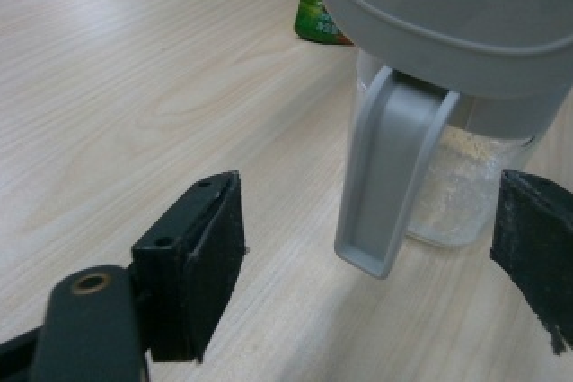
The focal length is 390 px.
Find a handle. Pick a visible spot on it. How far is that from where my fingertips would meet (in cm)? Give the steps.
Where the fingertips would meet: at (372, 192), depth: about 11.4 cm
Handle: at (406, 108), depth: about 10.4 cm
Ahead = object depth - fingertip depth = 10.4 - 11.4 = -1.0 cm
Right of the fingertips: about 0.8 cm
Down from the fingertips: about -2.3 cm
Straight-line distance = sqrt(ahead^2 + right^2 + down^2) = sqrt((-1.0)^2 + 0.8^2 + (-2.3)^2) = 2.6 cm
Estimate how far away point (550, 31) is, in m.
0.079
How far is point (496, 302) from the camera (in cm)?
16.1
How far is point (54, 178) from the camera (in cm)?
18.6
